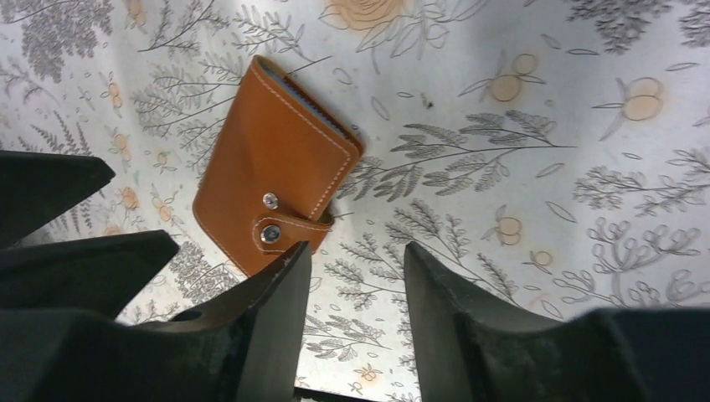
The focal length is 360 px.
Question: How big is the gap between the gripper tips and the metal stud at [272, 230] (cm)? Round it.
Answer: It measures 5cm.

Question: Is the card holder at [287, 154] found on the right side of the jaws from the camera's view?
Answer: Nope

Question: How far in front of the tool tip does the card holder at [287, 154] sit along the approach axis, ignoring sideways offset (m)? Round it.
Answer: It's 0.05m.

